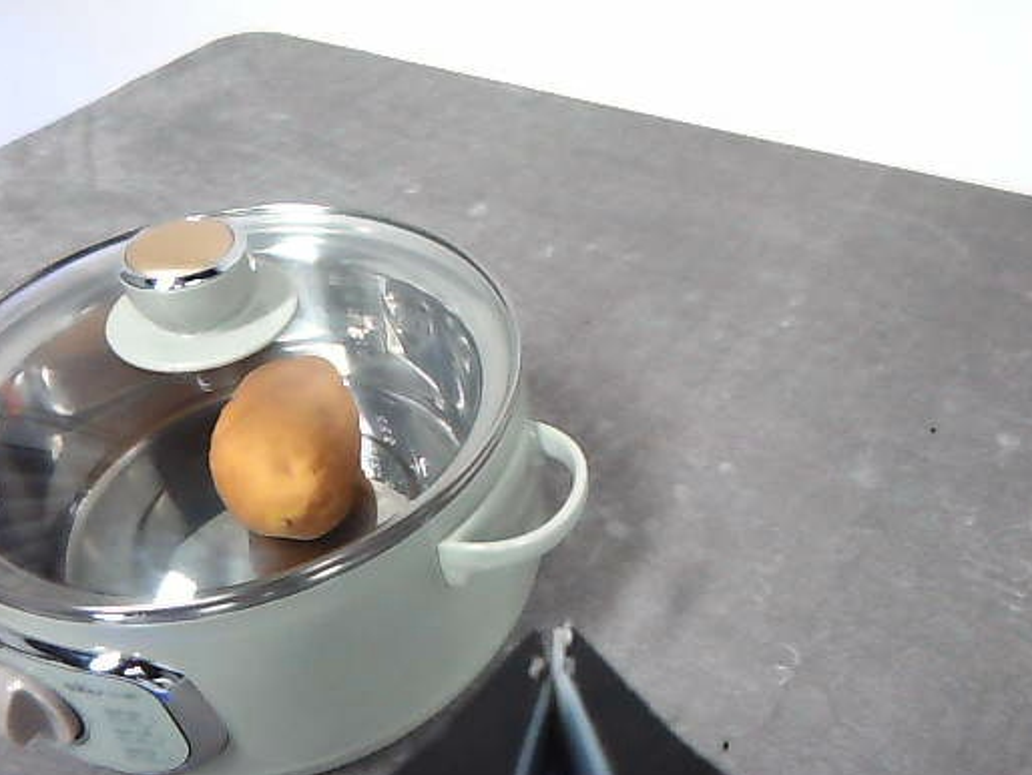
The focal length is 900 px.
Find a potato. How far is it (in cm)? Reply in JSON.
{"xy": [286, 436], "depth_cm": 38.3}
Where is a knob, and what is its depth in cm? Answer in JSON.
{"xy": [27, 711], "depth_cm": 31.4}
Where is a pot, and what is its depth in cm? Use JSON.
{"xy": [173, 643], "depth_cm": 29.2}
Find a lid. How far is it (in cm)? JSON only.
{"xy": [53, 476], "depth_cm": 41.0}
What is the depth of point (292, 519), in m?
0.384
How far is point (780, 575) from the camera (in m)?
0.453
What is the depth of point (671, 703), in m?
0.407
